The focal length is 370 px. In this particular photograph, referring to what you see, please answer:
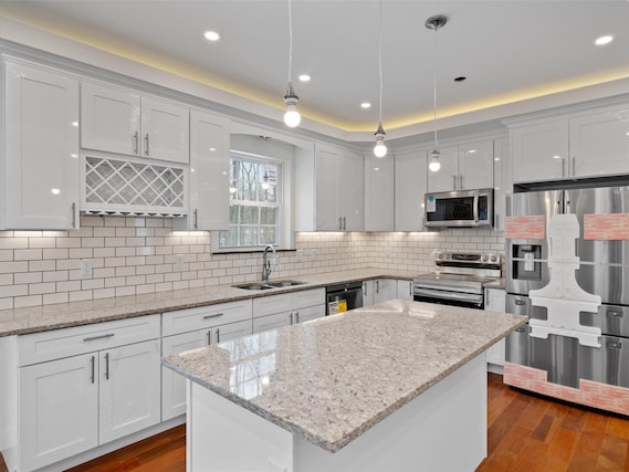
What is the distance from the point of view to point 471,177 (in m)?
4.22

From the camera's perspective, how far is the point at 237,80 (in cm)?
330

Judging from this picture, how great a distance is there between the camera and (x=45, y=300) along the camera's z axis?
2647 mm

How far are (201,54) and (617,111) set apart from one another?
3.41 meters

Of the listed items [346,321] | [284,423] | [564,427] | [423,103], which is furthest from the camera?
[423,103]

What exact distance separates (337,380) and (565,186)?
11.3 feet

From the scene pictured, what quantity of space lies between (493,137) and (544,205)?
1.12 meters

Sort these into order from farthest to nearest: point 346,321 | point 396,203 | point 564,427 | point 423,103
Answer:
point 396,203
point 423,103
point 564,427
point 346,321

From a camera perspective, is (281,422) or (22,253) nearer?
(281,422)

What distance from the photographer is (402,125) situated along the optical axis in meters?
4.57

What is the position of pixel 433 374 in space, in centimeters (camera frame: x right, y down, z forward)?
(44, 51, 138)

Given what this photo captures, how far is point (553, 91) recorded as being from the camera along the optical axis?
3.45 metres

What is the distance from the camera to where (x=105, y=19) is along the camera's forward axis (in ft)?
7.79

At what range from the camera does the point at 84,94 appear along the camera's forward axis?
8.44 ft

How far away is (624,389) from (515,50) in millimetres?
2787

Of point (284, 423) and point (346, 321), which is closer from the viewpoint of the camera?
point (284, 423)

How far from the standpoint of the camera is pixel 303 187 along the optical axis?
4455mm

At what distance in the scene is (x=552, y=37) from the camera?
2.53m

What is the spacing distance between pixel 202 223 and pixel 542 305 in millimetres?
3102

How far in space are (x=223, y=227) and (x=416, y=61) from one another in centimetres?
213

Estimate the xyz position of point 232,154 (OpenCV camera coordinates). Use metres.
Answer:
(-0.86, -0.86, 3.95)

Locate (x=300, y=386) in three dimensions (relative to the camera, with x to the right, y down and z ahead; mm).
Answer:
(-49, 514, 1278)

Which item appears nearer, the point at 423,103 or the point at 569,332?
the point at 569,332
